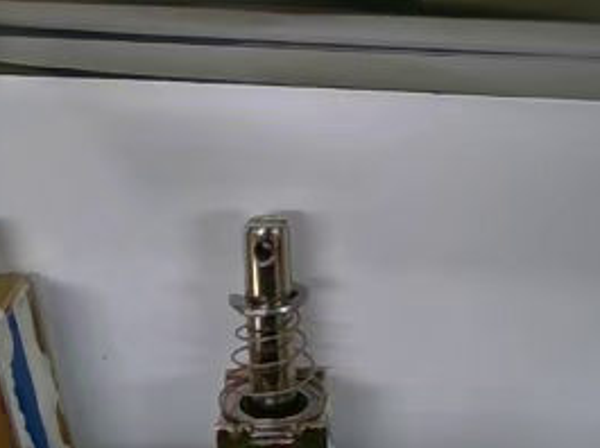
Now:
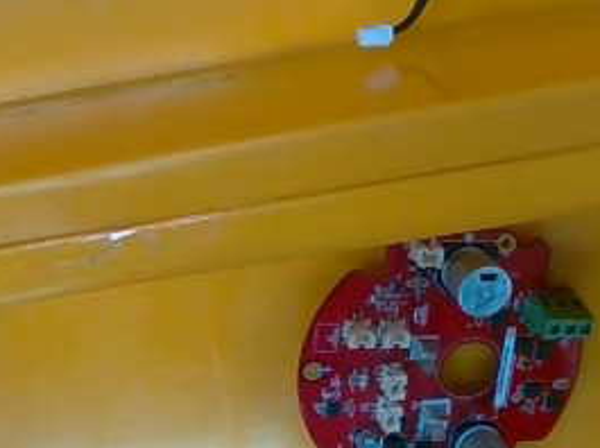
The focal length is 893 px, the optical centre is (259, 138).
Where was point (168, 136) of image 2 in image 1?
out of view
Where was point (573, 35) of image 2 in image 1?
out of view
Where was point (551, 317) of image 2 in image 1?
out of view
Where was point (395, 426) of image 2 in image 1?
out of view
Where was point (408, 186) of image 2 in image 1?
out of view
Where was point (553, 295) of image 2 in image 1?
out of view
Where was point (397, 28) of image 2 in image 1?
out of view
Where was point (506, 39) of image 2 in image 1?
out of view
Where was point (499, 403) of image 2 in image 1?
out of view
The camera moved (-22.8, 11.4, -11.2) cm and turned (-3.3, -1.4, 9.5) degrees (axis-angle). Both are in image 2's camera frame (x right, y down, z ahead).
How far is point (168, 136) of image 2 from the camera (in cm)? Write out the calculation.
In image 1: out of view, so can't triangulate
Depth by eye ~ 21.1 cm
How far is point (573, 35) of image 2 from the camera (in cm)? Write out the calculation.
In image 1: out of view, so can't triangulate
Depth by eye ~ 22.6 cm
